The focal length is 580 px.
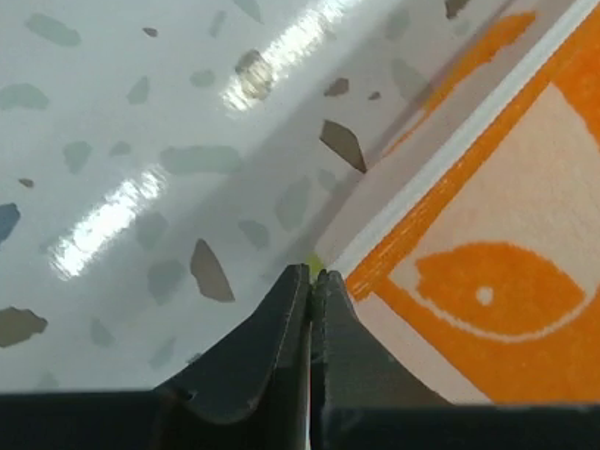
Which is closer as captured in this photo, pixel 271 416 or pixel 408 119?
pixel 271 416

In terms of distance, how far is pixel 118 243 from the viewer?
226 millimetres

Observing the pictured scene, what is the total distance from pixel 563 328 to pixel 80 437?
0.848ft

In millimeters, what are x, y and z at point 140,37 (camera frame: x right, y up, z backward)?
(-60, 71, -216)

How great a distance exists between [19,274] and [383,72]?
0.524 feet

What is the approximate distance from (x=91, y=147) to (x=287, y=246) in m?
0.083

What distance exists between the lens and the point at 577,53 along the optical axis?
0.774 feet

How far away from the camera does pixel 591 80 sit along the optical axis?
0.783 feet

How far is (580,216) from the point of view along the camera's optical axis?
0.248m

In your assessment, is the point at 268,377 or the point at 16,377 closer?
the point at 268,377

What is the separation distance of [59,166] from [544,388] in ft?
0.739

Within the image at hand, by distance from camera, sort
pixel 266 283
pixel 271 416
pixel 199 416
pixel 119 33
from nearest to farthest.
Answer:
pixel 199 416 → pixel 271 416 → pixel 119 33 → pixel 266 283

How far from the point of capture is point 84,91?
0.216 meters

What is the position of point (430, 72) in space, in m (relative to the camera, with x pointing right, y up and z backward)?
(0.054, 0.063, -0.231)

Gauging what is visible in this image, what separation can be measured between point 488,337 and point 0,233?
0.659ft

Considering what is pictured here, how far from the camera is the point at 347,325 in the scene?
10.4 centimetres

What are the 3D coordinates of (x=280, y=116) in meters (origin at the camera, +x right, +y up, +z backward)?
(-0.008, 0.043, -0.226)

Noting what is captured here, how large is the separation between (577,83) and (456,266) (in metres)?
0.097

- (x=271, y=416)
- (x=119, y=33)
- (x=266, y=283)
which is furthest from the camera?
(x=266, y=283)

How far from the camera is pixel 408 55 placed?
229 millimetres

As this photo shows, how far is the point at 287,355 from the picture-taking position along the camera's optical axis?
9.2cm

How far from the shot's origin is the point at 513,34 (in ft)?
0.731

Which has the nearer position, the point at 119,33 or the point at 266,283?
the point at 119,33
